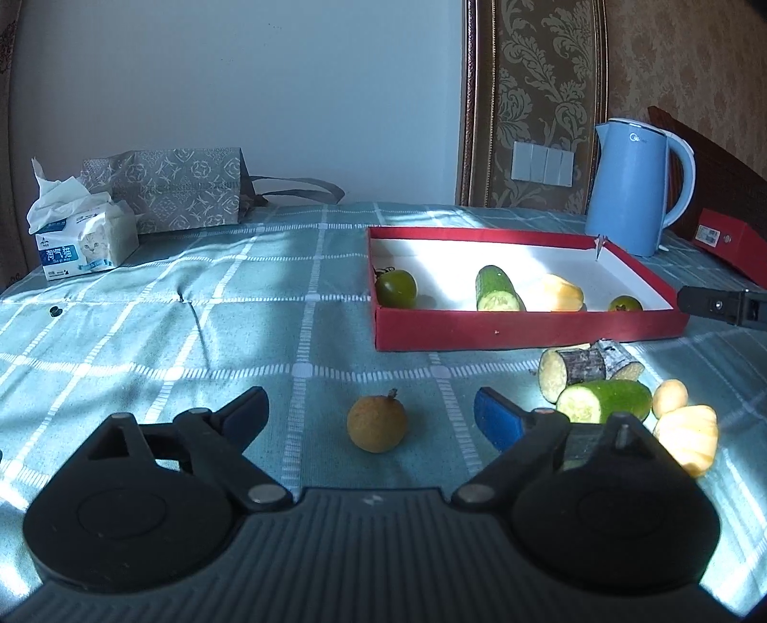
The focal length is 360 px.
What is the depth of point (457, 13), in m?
0.561
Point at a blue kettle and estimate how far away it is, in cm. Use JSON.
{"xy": [627, 206], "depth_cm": 47.4}
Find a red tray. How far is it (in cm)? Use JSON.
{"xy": [443, 258], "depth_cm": 38.9}
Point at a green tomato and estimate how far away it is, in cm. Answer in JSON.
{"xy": [395, 286], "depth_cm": 27.3}
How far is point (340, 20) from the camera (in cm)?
58.7
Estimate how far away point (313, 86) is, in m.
0.654
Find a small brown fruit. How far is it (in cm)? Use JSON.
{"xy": [377, 420], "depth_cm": 16.0}
